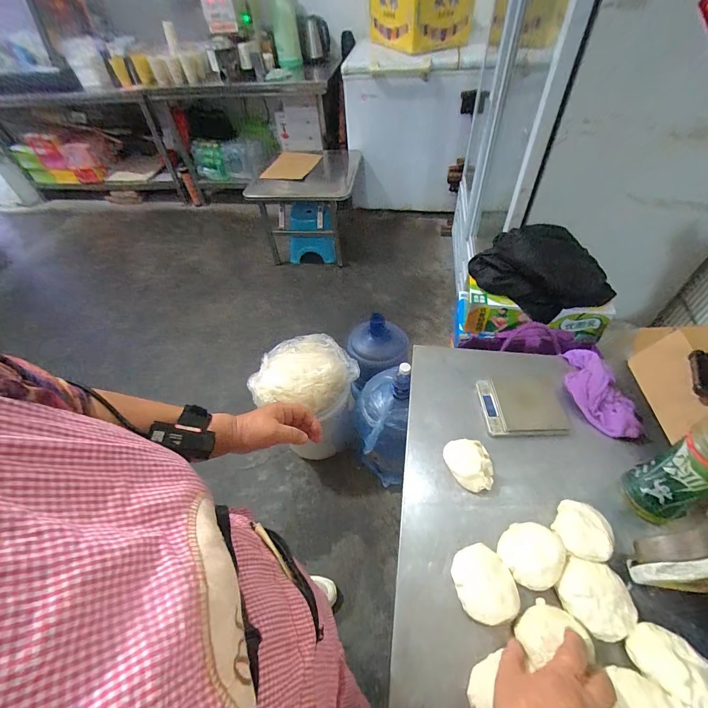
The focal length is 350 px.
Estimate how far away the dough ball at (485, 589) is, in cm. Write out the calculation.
Edges: (466, 546), (502, 624)
Physical size ~ 10.3 cm
Apparent size = sqrt((502 - 466)**2 + (624 - 546)**2) = 86 px
Distance = focal length * physical size / apparent size = 350 * 10.3 / 86 = 41.9 cm
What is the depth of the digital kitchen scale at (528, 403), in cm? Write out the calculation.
Edges: (481, 408), (562, 405)
Physical size ~ 13.4 cm
Apparent size = sqrt((562 - 481)**2 + (408 - 405)**2) = 81 px
Distance = focal length * physical size / apparent size = 350 * 13.4 / 81 = 57.9 cm
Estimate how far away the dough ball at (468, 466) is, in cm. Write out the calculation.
Edges: (468, 439), (468, 491)
Physical size ~ 7.8 cm
Apparent size = 491 - 439 = 52 px
Distance = focal length * physical size / apparent size = 350 * 7.8 / 52 = 52.5 cm
